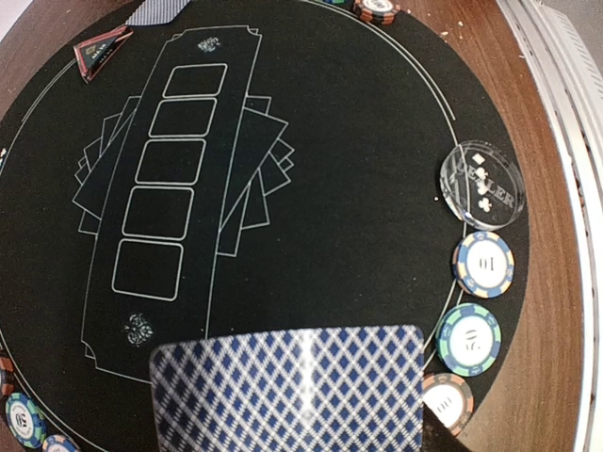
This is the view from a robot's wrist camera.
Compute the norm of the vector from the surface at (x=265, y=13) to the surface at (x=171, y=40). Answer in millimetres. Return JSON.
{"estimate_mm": 86}
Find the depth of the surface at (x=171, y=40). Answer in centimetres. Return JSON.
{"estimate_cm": 22.4}
